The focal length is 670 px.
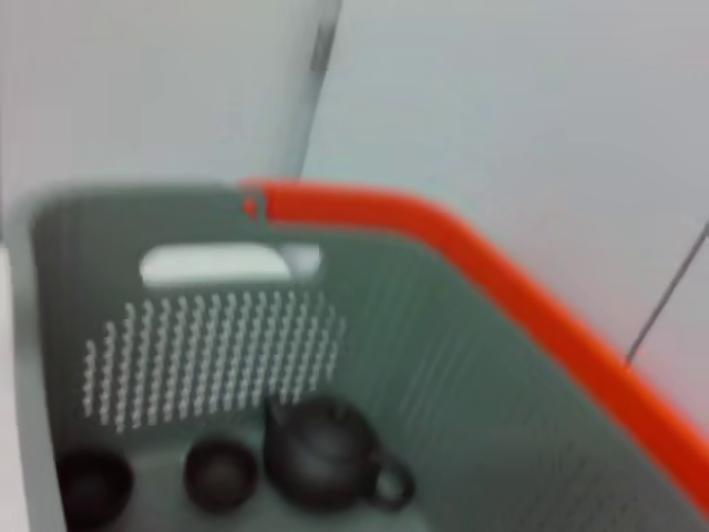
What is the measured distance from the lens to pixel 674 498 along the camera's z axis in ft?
1.013

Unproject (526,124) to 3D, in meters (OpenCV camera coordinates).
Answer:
(0.104, -0.092, 0.425)

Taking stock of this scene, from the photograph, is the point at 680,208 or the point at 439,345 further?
the point at 439,345

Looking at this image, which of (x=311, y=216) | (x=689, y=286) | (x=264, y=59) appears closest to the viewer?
(x=689, y=286)

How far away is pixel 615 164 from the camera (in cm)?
37.3

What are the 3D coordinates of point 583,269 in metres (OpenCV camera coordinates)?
(0.130, 0.000, 0.395)

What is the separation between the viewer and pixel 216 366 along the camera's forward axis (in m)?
0.430

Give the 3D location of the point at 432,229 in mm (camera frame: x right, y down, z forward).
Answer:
(45, -25, 421)

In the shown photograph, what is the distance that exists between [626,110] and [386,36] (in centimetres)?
24.0

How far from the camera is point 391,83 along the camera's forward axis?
21.42 inches

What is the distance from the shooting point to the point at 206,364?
424mm

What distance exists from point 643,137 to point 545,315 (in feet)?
0.349

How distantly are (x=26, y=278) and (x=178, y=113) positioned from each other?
382 mm

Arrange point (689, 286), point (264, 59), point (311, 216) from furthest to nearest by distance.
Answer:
point (264, 59)
point (311, 216)
point (689, 286)

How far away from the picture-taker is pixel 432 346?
1.424 ft

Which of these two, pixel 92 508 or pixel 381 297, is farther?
pixel 381 297

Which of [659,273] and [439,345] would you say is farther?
[439,345]

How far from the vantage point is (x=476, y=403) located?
406mm

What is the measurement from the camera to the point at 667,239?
0.351 meters

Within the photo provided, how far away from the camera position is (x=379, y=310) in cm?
45.0

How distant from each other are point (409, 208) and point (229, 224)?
4.50 inches

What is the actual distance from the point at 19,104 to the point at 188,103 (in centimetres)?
13.5

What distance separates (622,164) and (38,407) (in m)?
0.307
